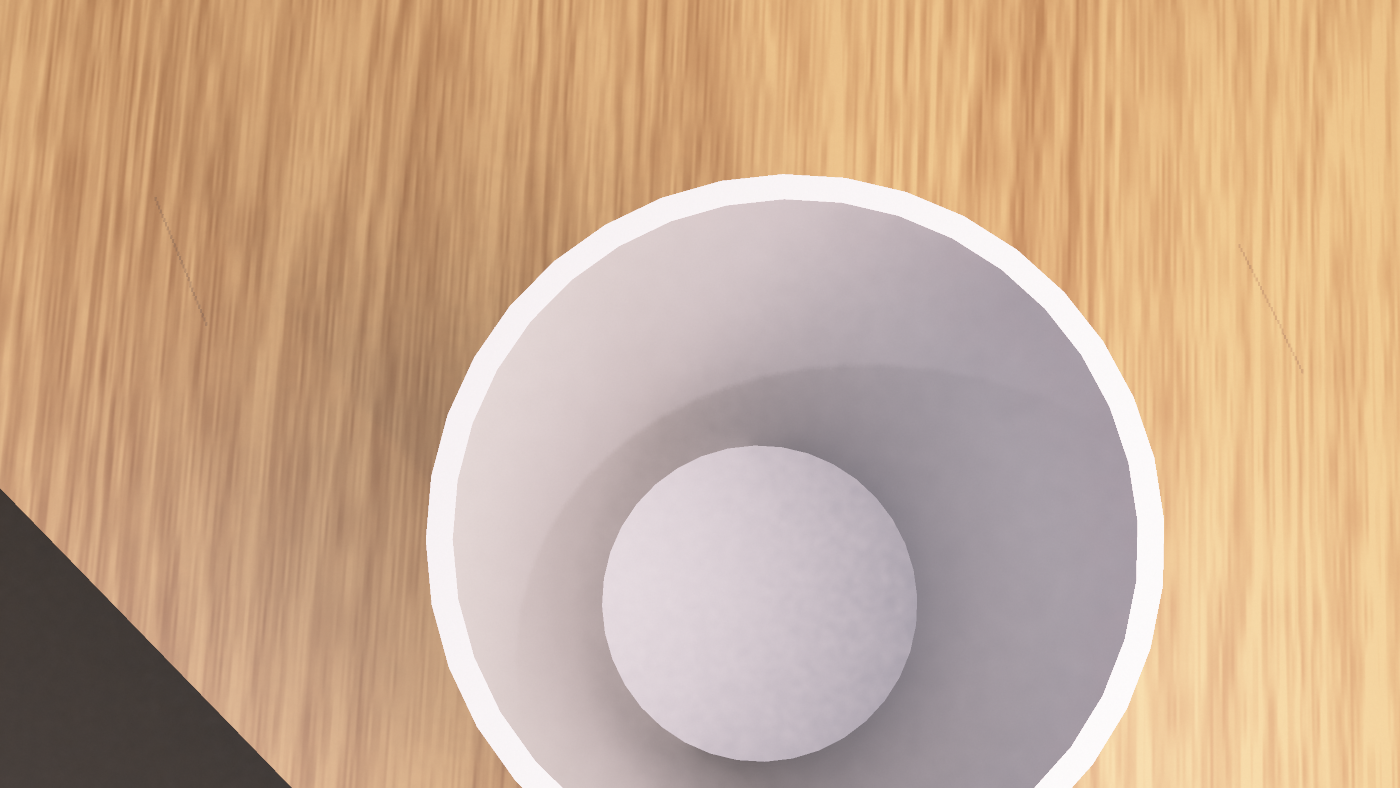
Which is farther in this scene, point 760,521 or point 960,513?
point 760,521

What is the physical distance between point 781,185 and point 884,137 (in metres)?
0.121

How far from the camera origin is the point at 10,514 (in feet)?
0.633

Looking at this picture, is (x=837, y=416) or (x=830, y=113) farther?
(x=830, y=113)

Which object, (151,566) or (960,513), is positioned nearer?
(960,513)

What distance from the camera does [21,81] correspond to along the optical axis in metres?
0.348

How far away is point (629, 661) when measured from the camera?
327 millimetres

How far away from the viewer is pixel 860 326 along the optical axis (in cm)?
26.8

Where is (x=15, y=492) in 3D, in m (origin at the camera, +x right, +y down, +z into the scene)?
(-0.115, 0.017, 0.335)

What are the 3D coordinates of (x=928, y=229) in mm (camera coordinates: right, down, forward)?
(26, -19, 230)

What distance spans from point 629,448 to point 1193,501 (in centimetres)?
10.0

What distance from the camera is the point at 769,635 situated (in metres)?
0.328

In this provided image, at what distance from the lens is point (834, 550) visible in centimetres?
33.1

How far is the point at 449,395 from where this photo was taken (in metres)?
0.339

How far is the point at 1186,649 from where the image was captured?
0.332m

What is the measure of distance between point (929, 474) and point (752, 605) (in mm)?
45

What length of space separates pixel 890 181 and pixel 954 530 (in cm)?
7.3

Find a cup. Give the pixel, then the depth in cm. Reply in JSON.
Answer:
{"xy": [795, 506], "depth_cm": 33.2}
